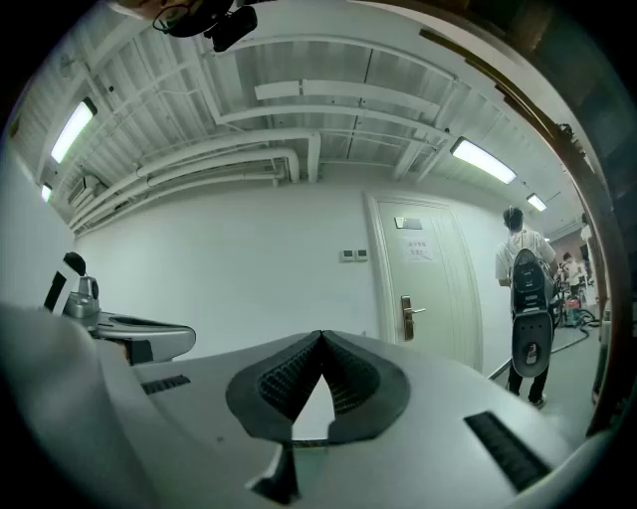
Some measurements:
Operator: Quick one: depth of the spot at column 282, row 192? Use metres.
Robot: 1.31
Operator: Quick one: depth of the spot at column 445, row 188? Use metres.
Robot: 1.59
Operator: Quick one: depth of the spot at column 382, row 224? Use metres.
Robot: 1.29
Operator: Quick one: depth of the spot at column 366, row 173? Use metres.
Robot: 1.49
Operator: Quick one: depth of the spot at column 285, row 160? Use metres.
Robot: 1.15
Operator: Quick one: depth of the spot at column 378, row 333? Use metres.
Robot: 0.99
Operator: Range to the spot at column 386, row 142? Use metres.
Robot: 1.12
